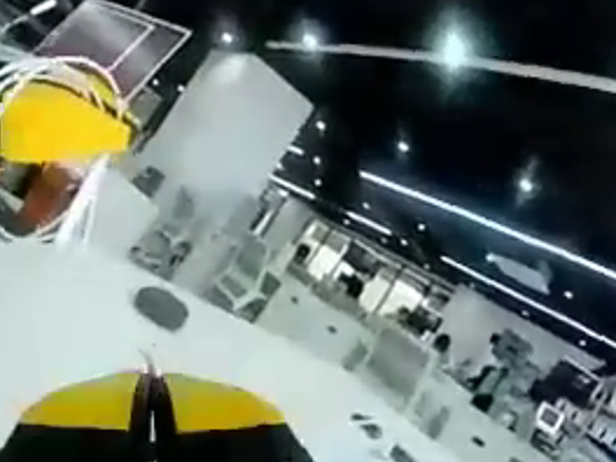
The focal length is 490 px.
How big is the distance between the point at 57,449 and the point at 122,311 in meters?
0.51

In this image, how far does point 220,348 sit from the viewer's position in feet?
2.29

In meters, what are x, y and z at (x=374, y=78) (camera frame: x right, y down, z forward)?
(0.673, -1.387, 4.472)

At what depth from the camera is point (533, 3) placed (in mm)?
2508

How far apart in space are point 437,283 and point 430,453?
541.0 centimetres

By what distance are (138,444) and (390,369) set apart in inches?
102.26

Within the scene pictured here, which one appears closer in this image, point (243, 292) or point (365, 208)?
point (243, 292)

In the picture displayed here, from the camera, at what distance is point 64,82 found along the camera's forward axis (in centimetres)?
16.8

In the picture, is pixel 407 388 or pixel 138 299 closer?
pixel 138 299

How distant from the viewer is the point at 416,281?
6.02m

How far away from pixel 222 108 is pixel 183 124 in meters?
0.45

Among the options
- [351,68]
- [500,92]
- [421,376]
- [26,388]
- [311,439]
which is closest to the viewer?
[26,388]

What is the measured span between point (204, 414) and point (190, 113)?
5.03 meters

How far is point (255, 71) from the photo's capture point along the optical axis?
5057mm

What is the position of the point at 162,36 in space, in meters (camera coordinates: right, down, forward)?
(-0.282, -0.393, 0.905)

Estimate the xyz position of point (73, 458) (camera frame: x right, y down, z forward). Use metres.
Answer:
(-0.037, 0.042, 0.073)

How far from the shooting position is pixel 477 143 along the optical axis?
14.491 ft

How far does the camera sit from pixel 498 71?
3154 millimetres

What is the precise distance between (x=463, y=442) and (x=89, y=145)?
2.38 m

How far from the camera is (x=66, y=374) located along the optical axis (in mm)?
320

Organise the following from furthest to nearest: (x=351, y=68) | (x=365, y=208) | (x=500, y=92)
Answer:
(x=365, y=208)
(x=351, y=68)
(x=500, y=92)

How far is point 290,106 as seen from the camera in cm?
531.3

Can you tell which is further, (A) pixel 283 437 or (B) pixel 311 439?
(B) pixel 311 439
